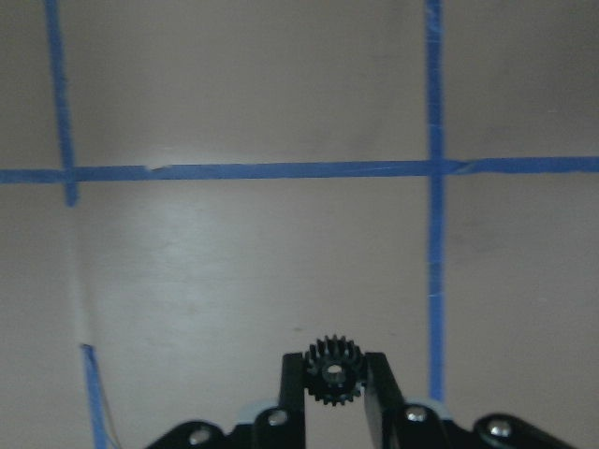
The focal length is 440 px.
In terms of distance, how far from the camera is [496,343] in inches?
11.65

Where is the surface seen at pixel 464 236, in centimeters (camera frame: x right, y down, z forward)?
(10.7, 0.8, 28.6)

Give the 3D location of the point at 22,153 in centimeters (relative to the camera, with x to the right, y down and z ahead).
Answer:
(-19.2, -4.9, 29.9)

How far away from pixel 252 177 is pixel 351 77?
0.091 m

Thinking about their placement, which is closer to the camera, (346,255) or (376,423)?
(376,423)

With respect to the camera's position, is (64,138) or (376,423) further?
(64,138)

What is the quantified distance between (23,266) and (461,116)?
319 mm

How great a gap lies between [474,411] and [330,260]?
0.147m

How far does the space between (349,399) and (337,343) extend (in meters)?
0.020

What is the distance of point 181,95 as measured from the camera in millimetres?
286

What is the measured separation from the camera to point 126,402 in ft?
1.060

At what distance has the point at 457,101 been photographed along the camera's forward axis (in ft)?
0.899

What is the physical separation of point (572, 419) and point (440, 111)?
0.231 meters

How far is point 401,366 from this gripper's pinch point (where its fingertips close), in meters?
0.160

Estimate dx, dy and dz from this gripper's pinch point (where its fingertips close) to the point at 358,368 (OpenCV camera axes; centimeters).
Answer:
(0.7, -1.0, -1.6)

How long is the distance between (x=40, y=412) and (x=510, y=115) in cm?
39.7

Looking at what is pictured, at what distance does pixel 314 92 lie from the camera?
0.279 meters

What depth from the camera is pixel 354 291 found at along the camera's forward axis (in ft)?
0.977

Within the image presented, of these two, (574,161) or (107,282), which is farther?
(107,282)

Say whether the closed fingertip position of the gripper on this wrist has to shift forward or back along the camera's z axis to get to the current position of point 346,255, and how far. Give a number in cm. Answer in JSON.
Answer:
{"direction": "forward", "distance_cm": 13.4}

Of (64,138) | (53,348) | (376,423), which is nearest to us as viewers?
(376,423)

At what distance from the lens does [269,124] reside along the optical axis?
28.5 centimetres

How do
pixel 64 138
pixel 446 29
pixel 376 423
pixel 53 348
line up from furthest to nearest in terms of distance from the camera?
pixel 53 348 → pixel 64 138 → pixel 446 29 → pixel 376 423

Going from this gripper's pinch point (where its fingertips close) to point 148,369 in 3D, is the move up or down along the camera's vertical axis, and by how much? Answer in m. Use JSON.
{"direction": "down", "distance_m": 0.049}

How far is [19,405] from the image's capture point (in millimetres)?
331

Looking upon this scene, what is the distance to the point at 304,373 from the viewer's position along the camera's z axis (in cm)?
14.0

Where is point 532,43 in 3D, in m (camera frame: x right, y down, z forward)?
(0.141, -0.111, 0.266)
